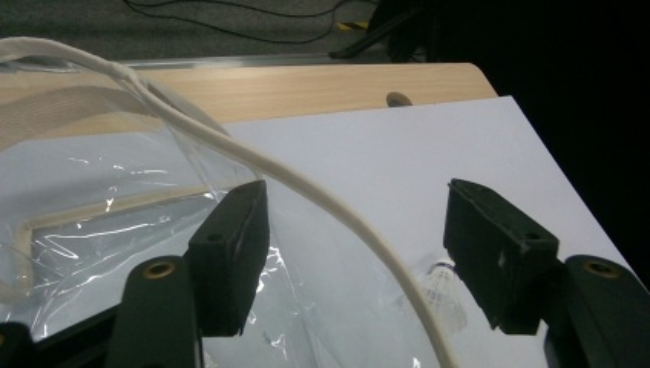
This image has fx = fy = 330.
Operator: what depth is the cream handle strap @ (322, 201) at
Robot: Approx. 15.6 cm.
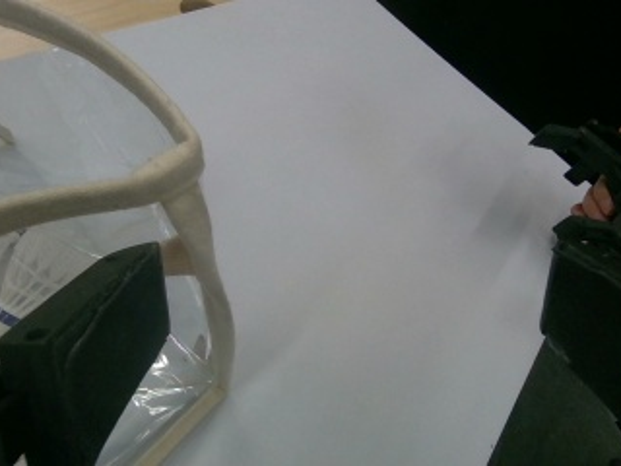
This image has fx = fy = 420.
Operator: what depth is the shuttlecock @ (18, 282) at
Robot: Approx. 23.8 cm.
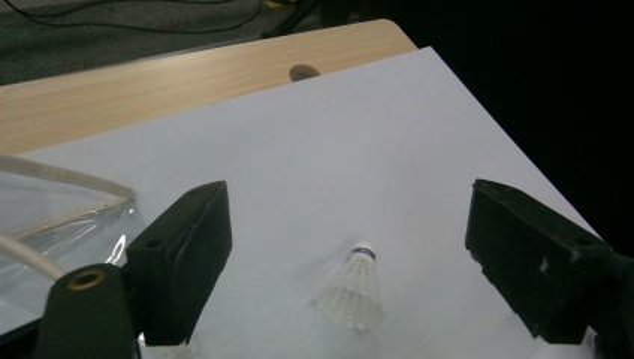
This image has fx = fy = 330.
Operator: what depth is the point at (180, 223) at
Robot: Approx. 7.4 cm.
